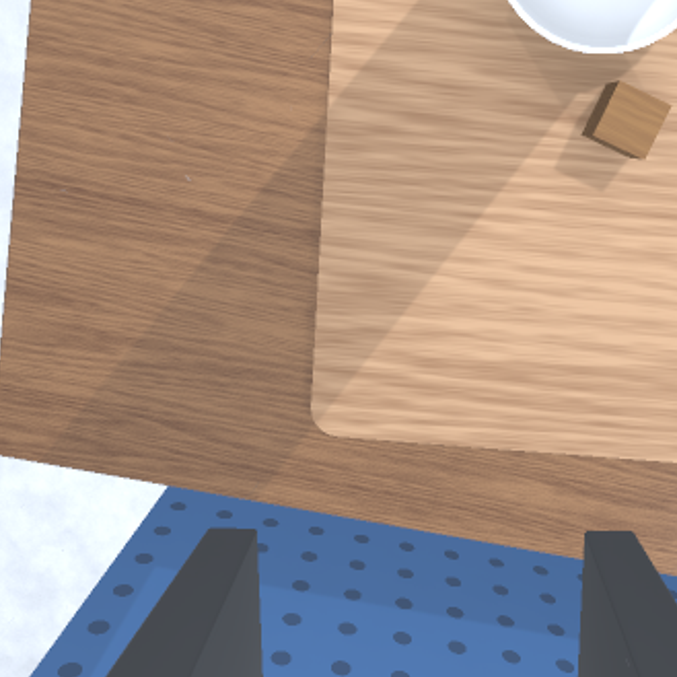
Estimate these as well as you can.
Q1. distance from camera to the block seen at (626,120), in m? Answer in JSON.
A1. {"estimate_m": 0.356}

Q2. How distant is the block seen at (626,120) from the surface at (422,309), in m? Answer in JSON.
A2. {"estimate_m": 0.151}

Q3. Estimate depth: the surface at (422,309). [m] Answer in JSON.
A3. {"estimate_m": 0.426}

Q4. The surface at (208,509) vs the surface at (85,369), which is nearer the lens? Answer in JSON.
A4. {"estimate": "surface at (85,369)"}

